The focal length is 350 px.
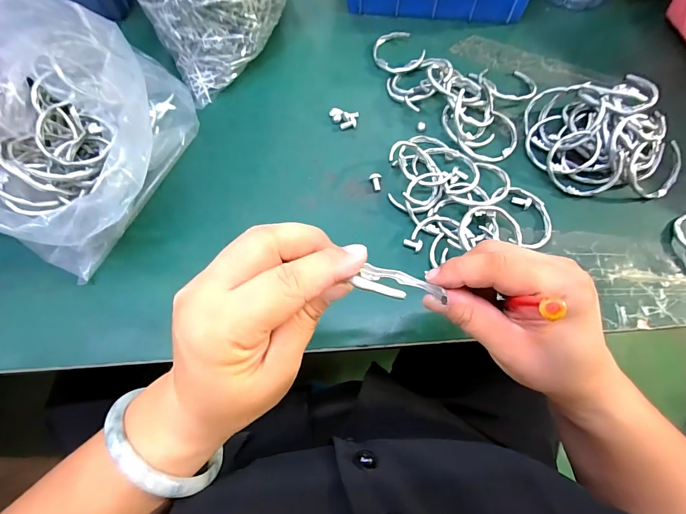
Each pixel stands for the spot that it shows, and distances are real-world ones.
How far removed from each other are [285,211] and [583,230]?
295mm

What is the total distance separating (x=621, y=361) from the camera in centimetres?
102.1

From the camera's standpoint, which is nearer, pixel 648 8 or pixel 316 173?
pixel 316 173

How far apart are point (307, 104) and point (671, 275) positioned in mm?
405

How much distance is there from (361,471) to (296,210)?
237 mm

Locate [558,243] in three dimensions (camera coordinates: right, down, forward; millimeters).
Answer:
(209, -13, 341)

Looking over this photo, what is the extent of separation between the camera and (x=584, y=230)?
346 mm

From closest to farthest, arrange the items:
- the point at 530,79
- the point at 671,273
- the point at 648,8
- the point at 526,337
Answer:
the point at 526,337 < the point at 671,273 < the point at 530,79 < the point at 648,8

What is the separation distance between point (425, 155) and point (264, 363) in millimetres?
283

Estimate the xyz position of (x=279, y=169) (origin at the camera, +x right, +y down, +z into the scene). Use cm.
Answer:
(-6.7, -9.2, 37.2)

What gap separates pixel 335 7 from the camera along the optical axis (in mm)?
457

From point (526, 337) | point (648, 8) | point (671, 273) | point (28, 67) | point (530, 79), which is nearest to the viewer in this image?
point (526, 337)

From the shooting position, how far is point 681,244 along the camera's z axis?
33.6 centimetres

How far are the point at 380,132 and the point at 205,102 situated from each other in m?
0.201

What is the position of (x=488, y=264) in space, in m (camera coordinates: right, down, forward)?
(0.077, 0.004, 0.186)

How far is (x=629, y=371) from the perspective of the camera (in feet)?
3.339

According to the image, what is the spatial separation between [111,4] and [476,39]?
1.487 feet

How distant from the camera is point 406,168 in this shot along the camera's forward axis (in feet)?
1.163

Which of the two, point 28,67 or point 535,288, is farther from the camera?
point 28,67

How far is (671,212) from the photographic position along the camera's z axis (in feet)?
1.156

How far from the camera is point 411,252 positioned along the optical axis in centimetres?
33.5

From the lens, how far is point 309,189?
1.194 feet

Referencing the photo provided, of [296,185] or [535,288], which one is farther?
[296,185]
